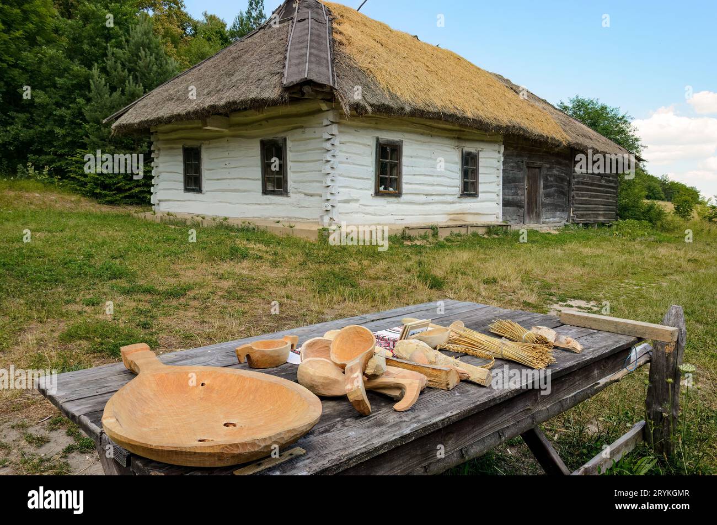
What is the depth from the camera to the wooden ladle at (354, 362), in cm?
163.2
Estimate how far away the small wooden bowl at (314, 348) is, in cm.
177.9
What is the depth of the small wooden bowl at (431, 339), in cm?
200.2
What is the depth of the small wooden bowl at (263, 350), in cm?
179.5
